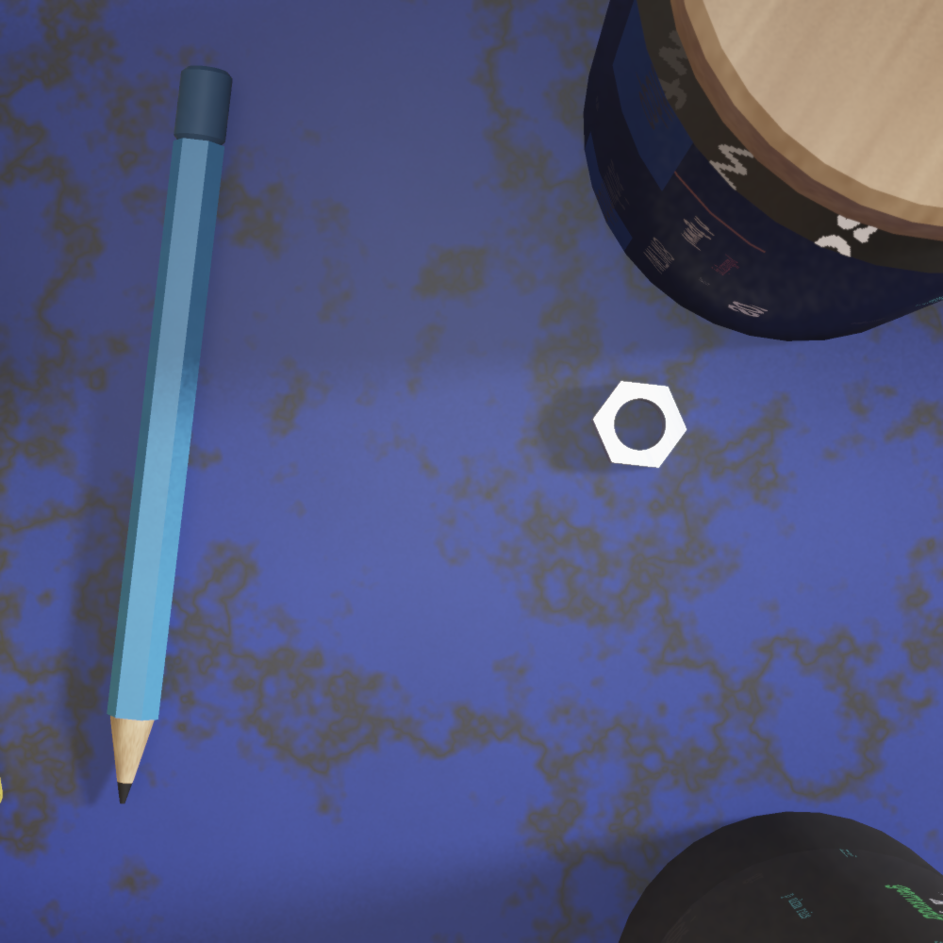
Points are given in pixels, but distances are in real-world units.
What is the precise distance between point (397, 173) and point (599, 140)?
0.054 m

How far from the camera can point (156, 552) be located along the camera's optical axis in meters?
0.373

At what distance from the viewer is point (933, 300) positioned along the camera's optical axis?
12.11 inches

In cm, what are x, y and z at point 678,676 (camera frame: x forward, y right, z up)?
(38.2, 4.2, -4.1)

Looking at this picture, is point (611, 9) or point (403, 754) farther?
point (403, 754)

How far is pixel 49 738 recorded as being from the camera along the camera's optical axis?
1.254ft

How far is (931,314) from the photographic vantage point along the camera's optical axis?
38.3cm

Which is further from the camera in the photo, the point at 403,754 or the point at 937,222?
the point at 403,754

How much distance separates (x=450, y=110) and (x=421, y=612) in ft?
0.333

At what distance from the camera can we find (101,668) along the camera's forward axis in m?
0.382

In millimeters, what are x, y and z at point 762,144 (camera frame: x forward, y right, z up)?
(244, 37, 42)

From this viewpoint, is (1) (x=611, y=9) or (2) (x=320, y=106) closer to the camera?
(1) (x=611, y=9)

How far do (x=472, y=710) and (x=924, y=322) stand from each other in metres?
0.120

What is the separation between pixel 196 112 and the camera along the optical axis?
1.224 feet

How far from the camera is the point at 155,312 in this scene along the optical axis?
14.84 inches

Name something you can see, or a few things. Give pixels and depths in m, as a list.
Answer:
- pencil (167, 414): 0.373 m

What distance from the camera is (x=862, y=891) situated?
1.002ft

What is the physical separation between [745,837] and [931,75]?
0.175 metres
